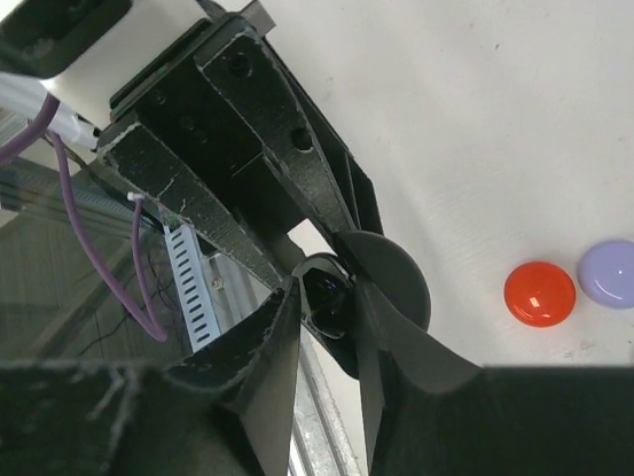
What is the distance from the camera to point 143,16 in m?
0.151

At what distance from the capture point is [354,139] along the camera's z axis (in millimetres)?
435

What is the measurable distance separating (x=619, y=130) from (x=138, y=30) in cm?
35.3

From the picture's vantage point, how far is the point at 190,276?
0.484 metres

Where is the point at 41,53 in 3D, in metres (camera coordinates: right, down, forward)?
(-0.083, -0.056, 0.136)

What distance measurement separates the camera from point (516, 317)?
330 millimetres

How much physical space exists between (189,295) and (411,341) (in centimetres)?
42.1

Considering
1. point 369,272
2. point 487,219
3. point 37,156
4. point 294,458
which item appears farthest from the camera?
point 37,156

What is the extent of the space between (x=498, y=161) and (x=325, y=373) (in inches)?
9.35

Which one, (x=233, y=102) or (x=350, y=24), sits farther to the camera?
(x=350, y=24)

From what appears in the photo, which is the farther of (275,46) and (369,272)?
(275,46)

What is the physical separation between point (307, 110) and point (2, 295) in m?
0.620

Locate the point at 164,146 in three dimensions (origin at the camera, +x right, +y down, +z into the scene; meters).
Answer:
(-0.053, -0.032, 0.157)

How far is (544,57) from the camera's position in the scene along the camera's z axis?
1.233ft

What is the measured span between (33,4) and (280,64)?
0.080m

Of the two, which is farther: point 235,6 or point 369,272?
point 235,6

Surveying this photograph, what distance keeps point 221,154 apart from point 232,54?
4.7cm

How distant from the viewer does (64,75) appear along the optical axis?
0.155 metres

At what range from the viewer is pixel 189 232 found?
0.497 metres

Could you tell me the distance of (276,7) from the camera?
0.517 meters

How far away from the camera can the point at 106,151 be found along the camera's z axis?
0.153m

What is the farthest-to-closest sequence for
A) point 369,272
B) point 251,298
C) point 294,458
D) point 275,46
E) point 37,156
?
point 37,156 > point 275,46 > point 251,298 > point 294,458 > point 369,272

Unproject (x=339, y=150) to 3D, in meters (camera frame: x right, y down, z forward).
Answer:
(0.010, -0.039, 0.199)
